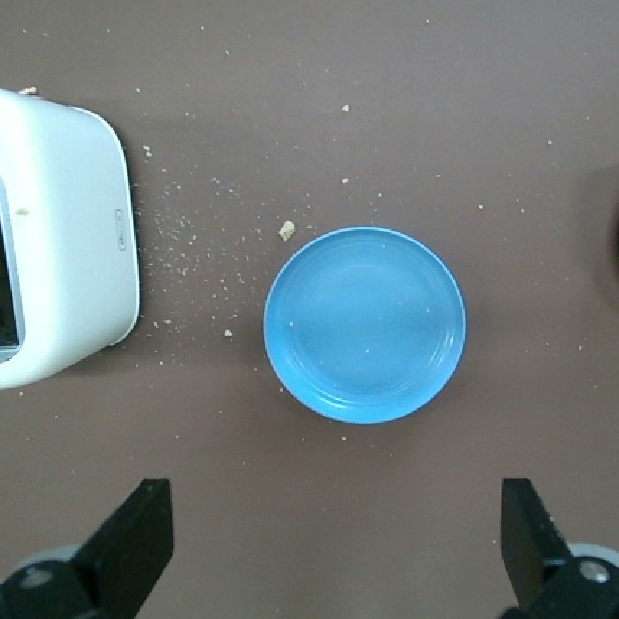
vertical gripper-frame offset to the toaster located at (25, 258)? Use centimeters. up by 5.6 cm
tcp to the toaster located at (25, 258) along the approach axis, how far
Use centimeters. 23.3 cm
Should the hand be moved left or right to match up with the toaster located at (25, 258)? left
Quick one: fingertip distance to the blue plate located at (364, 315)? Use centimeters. 40.0 cm
